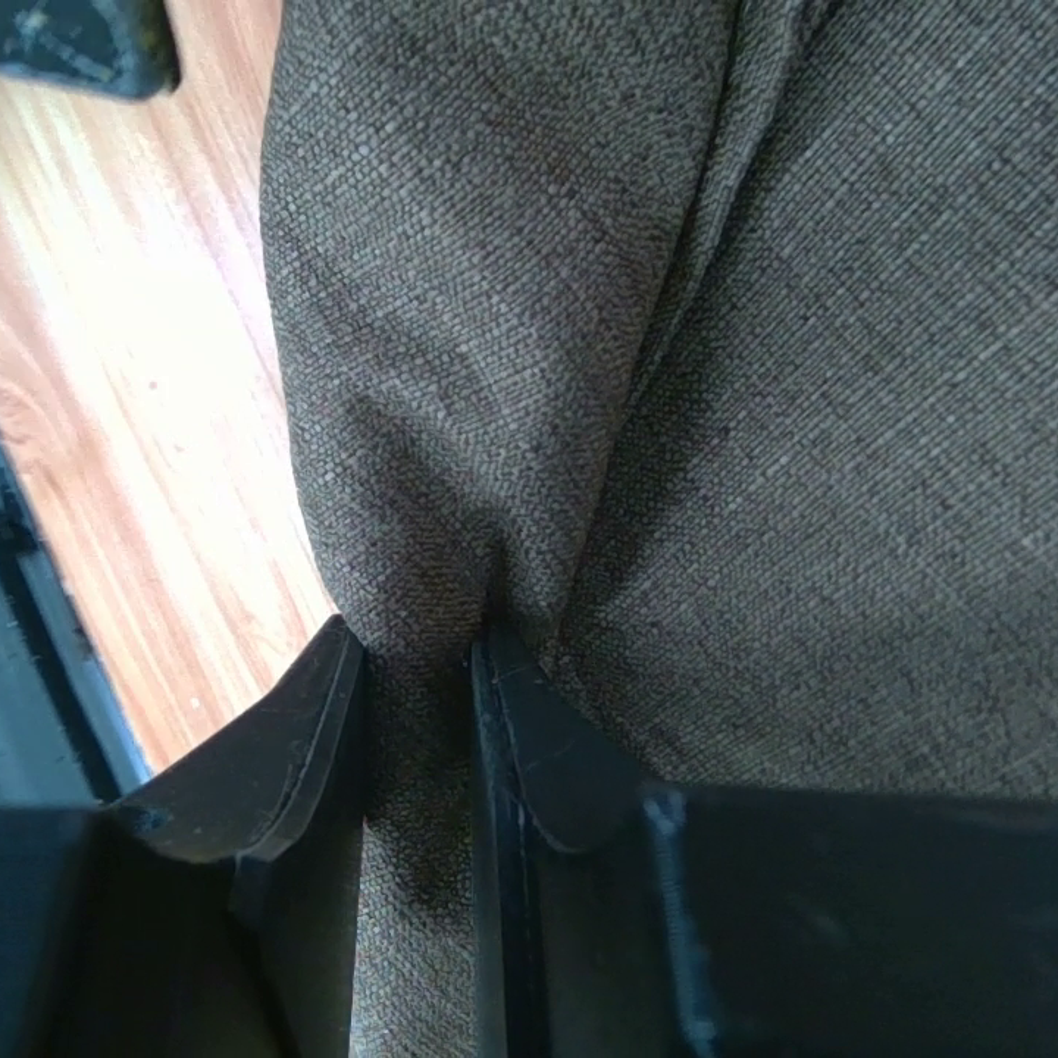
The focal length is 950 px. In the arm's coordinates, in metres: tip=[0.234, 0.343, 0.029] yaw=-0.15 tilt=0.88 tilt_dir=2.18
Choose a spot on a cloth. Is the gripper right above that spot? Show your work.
Cloth: pixel (822, 310)
Where the gripper would land: (479, 603)
Gap right in the image: about 0.053 m
Gap up in the image: about 0.051 m
Image right, in the arm's axes = (cos(yaw), sin(yaw)) = (cos(-0.15), sin(-0.15)) = (0.989, -0.149)
Image up, in the arm's axes = (-sin(yaw), cos(yaw)) = (0.149, 0.989)
Move = gap right * image right + gap up * image up = 0.053 * (0.989, -0.149) + 0.051 * (0.149, 0.989) = (0.060, 0.043) m
New position = tip + move = (0.234, 0.343) + (0.060, 0.043) = (0.294, 0.386) m
Distance to move = sqrt(0.060^2 + 0.043^2) = 0.074 m
Lined up (within 0.02 m)? 0.074 >= 0.02, so no
